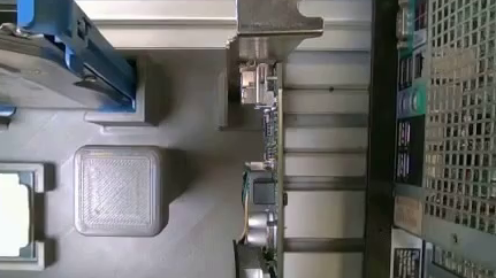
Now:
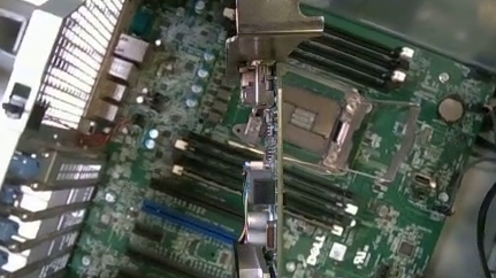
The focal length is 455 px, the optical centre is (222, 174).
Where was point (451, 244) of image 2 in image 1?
out of view
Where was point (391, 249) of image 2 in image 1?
out of view
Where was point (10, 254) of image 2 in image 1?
out of view
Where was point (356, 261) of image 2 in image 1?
out of view
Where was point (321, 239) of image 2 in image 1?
out of view
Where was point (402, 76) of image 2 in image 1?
out of view
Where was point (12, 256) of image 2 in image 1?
out of view
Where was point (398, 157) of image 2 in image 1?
out of view
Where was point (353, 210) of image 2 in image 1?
out of view
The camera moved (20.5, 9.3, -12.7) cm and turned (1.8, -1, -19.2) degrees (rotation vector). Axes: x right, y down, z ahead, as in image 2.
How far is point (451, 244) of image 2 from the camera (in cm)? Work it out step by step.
Same point in image 1: out of view, so can't triangulate
Depth by eye: about 38.6 cm
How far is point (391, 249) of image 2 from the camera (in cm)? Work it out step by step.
Same point in image 1: out of view, so can't triangulate
Depth by eye: about 37.7 cm
